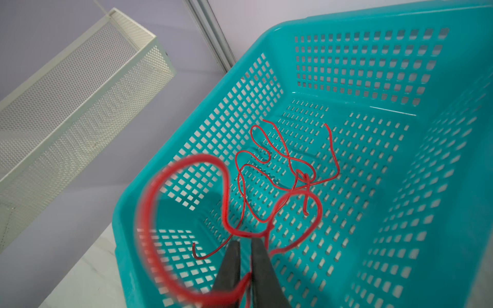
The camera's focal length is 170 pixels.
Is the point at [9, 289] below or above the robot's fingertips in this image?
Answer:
In the image, the point at [9, 289] is below the robot's fingertips.
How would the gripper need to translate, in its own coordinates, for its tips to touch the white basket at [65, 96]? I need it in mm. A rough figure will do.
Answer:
Head 278mm left, 34mm up and 220mm forward.
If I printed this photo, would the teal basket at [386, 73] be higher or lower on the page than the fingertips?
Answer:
The teal basket at [386, 73] is higher in the photo.
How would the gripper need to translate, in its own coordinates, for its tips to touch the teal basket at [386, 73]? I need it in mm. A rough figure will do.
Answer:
Head 174mm right, 70mm up and 159mm forward.
